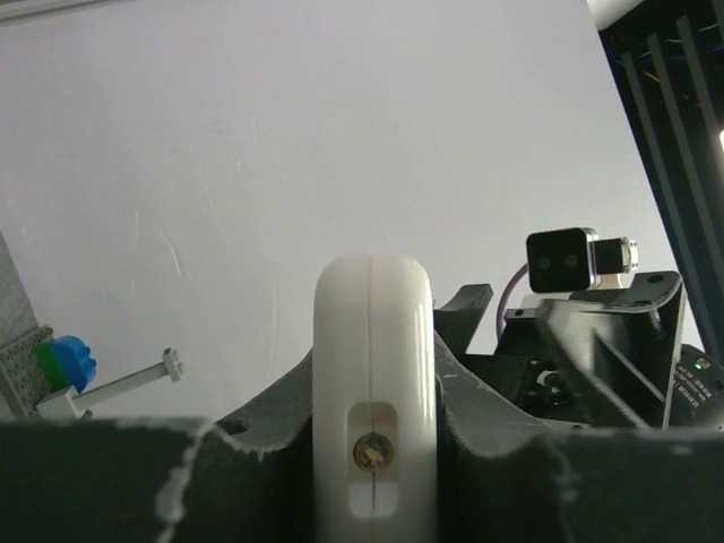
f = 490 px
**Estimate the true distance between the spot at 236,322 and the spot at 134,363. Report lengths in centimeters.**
13.9 centimeters

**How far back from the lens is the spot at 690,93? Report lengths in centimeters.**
193.7 centimeters

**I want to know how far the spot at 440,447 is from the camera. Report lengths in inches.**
3.2 inches

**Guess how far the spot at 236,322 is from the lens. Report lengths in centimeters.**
68.2 centimeters

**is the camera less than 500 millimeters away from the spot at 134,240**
No

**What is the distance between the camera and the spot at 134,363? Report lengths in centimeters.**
65.3 centimeters

